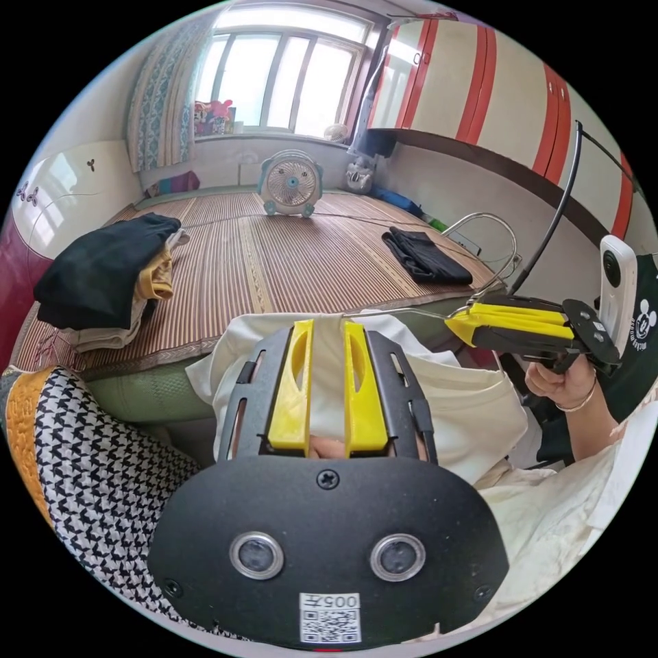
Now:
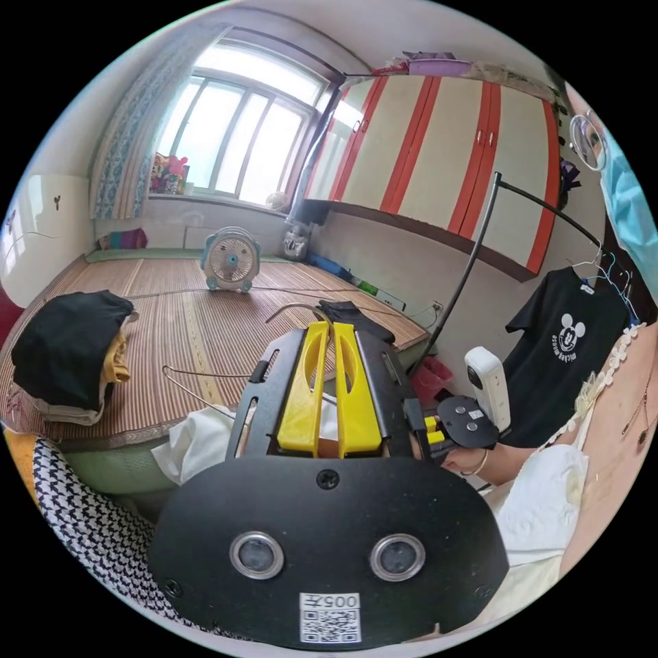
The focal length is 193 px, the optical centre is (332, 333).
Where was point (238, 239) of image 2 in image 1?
[297, 162]
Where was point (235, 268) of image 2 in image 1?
[295, 191]
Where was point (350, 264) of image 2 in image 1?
[421, 199]
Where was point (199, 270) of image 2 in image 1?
[256, 199]
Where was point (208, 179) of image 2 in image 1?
[258, 117]
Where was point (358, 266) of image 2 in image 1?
[430, 203]
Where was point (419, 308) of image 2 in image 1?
[495, 256]
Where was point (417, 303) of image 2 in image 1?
[493, 250]
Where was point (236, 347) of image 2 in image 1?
[296, 264]
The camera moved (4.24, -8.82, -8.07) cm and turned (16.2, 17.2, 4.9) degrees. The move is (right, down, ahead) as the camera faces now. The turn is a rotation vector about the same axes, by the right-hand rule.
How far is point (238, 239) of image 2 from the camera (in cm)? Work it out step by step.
Same point in image 1: (297, 162)
Lens distortion: too large to triangulate
Depth by eye ≈ 95.1 cm
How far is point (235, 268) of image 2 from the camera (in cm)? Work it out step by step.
Same point in image 1: (295, 191)
Lens distortion: too large to triangulate
Depth by eye ≈ 99.4 cm
